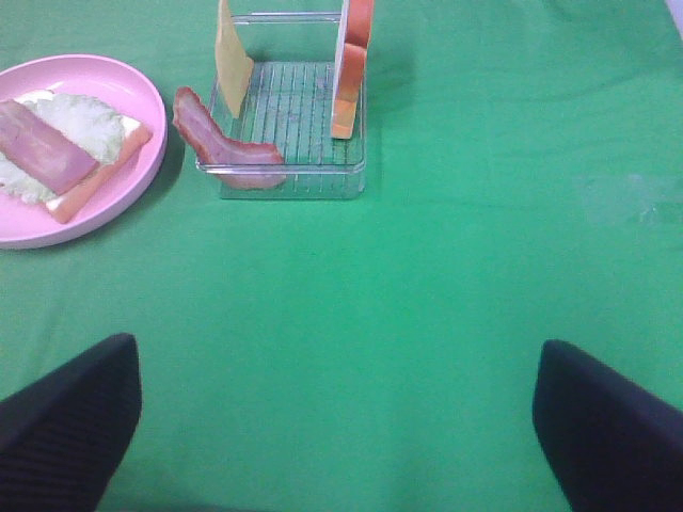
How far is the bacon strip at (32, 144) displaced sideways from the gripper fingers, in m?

0.247 meters to the left

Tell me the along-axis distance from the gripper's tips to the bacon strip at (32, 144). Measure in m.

0.344 meters

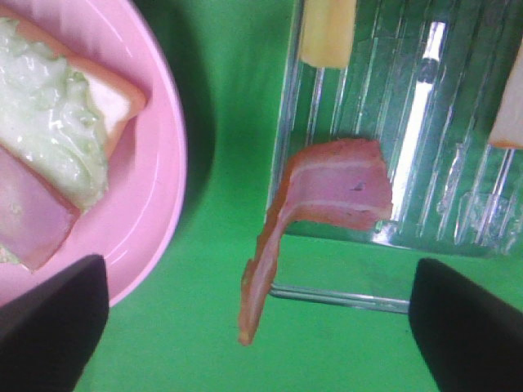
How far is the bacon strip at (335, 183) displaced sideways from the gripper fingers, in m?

0.038 meters to the right

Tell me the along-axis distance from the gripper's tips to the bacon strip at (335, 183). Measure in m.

0.084 meters

